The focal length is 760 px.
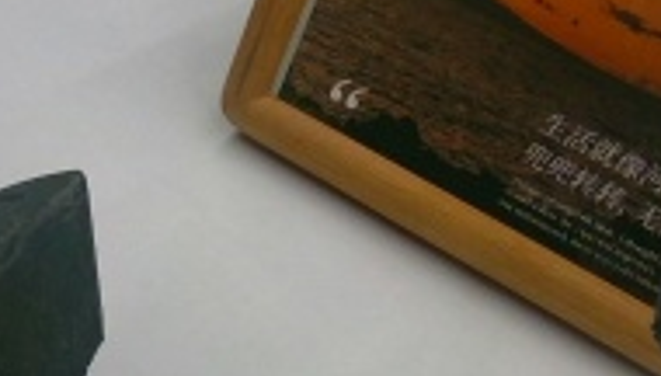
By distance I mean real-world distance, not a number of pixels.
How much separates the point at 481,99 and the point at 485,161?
0.018m

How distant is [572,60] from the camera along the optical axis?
205 mm

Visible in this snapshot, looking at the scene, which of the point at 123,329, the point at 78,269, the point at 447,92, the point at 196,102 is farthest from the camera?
the point at 196,102

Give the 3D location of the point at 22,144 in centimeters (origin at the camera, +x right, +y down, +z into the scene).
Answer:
(-9.4, -1.3, 23.3)

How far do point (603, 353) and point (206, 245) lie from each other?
0.383ft

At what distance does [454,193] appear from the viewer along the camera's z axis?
21.9 centimetres

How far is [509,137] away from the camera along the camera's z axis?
0.213 m

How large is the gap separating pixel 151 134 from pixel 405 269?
93 mm

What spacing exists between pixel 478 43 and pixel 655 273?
79mm

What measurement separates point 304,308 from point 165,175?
0.209ft

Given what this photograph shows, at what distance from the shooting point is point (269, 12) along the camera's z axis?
23.1 cm

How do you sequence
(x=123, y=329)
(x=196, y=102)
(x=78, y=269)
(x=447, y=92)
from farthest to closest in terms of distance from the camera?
(x=196, y=102), (x=447, y=92), (x=123, y=329), (x=78, y=269)

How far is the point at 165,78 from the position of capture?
0.269 m

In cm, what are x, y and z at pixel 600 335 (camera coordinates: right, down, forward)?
(7.4, 4.1, 20.5)

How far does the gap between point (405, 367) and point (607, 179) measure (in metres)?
0.074

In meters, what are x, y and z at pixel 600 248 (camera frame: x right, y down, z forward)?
(0.074, 0.017, 0.207)

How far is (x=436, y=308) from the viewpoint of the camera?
8.36 inches

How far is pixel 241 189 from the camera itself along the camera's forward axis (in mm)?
235

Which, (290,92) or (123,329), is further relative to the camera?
(290,92)

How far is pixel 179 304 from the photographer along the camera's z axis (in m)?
0.198

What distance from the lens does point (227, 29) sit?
0.297 meters

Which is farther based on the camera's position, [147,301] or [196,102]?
[196,102]

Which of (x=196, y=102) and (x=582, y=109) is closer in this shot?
(x=582, y=109)
